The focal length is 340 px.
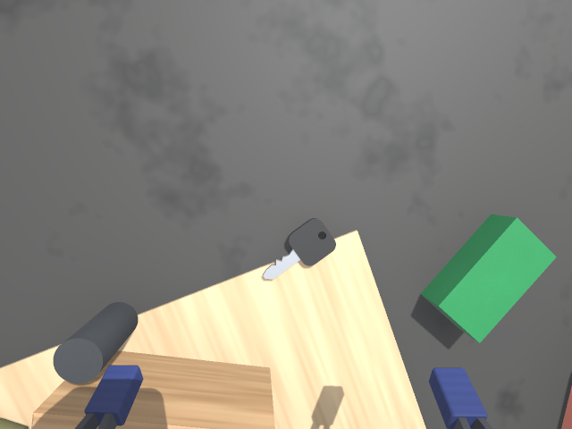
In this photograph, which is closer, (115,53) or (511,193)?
(115,53)

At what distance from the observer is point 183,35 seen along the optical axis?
6.05 inches

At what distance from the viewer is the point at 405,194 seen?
170 millimetres

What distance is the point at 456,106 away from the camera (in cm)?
16.8

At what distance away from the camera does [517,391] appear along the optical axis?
7.33 inches

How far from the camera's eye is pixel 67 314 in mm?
160

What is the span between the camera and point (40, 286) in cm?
15.8

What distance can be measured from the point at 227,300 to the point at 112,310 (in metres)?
0.051

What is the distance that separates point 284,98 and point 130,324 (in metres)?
0.126

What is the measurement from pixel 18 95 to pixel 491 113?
0.223 meters

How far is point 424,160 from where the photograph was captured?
0.169 m

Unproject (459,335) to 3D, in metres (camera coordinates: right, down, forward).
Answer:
(0.093, 0.065, 0.180)

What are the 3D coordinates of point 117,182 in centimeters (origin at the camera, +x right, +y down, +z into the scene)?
(-7.8, -1.5, 15.7)

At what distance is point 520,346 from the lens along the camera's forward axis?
0.184 m

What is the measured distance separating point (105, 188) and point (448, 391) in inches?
6.19
